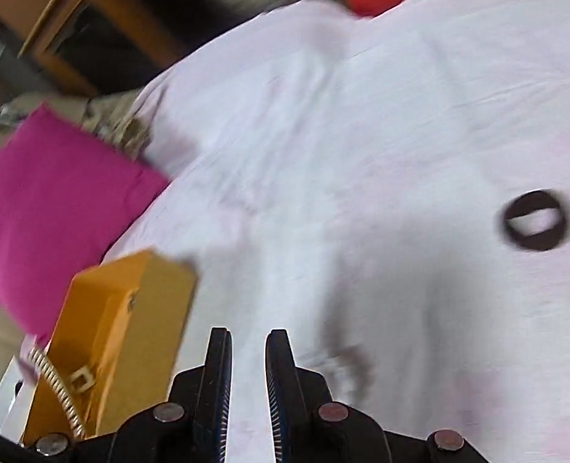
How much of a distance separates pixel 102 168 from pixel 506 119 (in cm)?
60.7

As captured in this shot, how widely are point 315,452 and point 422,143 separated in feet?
0.933

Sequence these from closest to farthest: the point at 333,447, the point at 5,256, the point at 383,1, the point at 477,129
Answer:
the point at 333,447, the point at 477,129, the point at 5,256, the point at 383,1

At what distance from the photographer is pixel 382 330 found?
0.235m

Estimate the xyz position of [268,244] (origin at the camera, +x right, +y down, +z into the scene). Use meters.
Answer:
(-0.015, 0.012, 0.352)

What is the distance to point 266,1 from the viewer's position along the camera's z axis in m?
0.909

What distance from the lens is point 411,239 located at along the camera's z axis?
0.846ft

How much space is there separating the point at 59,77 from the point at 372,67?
1022 millimetres

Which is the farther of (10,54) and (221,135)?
(10,54)

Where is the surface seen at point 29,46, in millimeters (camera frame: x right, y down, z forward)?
(-757, -577, 854)

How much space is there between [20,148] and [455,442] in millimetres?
781

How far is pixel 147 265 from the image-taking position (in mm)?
330

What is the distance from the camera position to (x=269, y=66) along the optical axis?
54.1 centimetres

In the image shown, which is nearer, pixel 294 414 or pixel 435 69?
pixel 294 414

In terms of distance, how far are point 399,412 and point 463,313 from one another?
0.228ft

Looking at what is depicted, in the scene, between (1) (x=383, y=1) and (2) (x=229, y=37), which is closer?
(1) (x=383, y=1)

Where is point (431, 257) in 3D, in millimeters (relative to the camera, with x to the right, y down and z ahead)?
(99, 17, 241)

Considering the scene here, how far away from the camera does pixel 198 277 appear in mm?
388

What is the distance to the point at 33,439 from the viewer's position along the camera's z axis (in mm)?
334

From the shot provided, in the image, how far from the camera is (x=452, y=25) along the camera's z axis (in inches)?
15.26

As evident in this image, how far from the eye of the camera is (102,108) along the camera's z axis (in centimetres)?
84.7

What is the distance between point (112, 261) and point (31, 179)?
0.340 meters

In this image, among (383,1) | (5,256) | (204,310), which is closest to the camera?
(204,310)
